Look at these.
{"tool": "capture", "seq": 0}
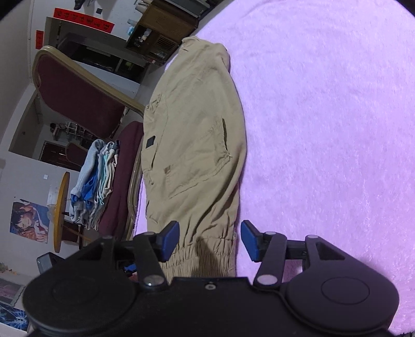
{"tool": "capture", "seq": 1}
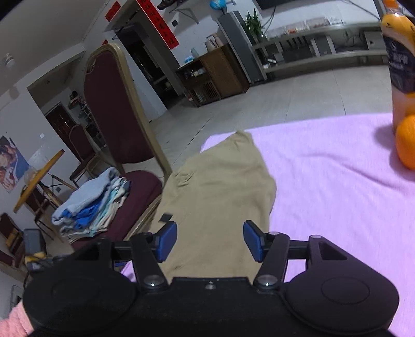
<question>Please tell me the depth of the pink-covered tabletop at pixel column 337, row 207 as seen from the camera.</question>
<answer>approx. 261 millimeters</answer>
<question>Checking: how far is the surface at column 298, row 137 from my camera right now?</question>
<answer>approx. 436 millimeters</answer>
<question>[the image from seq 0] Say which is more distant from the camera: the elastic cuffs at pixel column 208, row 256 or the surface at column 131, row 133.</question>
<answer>the surface at column 131, row 133</answer>
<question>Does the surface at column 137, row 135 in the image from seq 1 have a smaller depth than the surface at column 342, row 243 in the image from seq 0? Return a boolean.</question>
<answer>false</answer>
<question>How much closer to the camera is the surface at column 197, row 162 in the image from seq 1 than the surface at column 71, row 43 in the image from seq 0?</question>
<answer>1853 millimeters</answer>
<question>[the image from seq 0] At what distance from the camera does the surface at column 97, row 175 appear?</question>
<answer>approx. 472 millimeters</answer>
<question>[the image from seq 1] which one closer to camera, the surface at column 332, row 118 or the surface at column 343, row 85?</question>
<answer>the surface at column 332, row 118</answer>
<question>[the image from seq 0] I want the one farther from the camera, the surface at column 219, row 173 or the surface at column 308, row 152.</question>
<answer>the surface at column 219, row 173</answer>
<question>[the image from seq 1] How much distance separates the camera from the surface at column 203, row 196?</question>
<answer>approx. 423 millimeters</answer>
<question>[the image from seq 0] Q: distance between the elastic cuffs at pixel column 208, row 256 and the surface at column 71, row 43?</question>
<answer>approx. 4599 millimeters</answer>
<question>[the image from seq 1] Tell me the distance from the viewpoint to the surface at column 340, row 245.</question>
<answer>approx. 218 millimeters</answer>
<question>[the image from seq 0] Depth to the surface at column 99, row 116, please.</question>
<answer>approx. 583 millimeters</answer>
